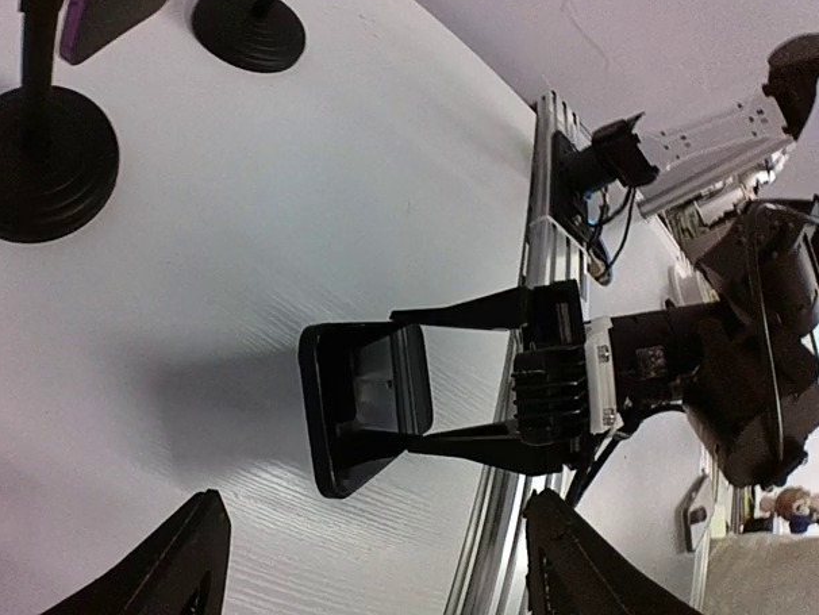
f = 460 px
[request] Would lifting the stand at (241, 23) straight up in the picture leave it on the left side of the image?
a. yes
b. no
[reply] a
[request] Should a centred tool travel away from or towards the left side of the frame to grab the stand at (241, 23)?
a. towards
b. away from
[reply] a
